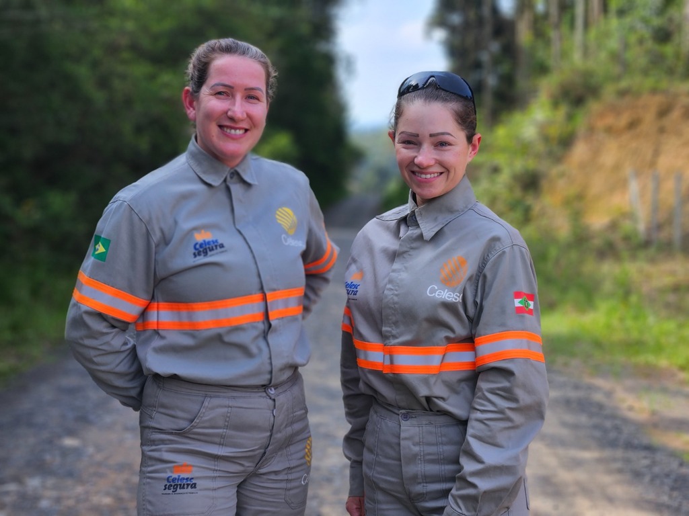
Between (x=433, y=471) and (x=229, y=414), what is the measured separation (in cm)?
75

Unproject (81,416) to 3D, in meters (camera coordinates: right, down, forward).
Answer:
(-2.28, 1.38, 6.44)

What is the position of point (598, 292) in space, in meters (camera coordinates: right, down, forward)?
(3.57, 0.49, 10.45)

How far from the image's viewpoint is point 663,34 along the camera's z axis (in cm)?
1945

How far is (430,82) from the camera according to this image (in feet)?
7.68

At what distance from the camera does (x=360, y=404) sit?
268 cm

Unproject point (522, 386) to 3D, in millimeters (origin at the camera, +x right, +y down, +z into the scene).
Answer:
(528, 382, 2205)

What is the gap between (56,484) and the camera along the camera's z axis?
505 cm

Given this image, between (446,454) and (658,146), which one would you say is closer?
(446,454)

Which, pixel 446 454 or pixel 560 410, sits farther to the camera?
pixel 560 410

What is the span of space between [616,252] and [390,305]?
11.9 meters

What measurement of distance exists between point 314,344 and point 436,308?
6.81 meters

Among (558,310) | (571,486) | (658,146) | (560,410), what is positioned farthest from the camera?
(658,146)

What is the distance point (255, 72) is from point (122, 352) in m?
1.13

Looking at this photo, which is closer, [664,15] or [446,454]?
[446,454]

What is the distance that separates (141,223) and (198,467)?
2.85 ft

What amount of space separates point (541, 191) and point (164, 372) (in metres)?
16.4

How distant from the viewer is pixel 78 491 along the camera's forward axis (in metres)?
4.94

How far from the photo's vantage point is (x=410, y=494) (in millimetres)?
2352

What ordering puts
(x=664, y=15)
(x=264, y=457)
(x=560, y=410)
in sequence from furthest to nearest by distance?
(x=664, y=15)
(x=560, y=410)
(x=264, y=457)

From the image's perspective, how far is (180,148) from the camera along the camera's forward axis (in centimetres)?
1526

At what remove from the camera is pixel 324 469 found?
5.30 metres

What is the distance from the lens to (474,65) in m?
36.5
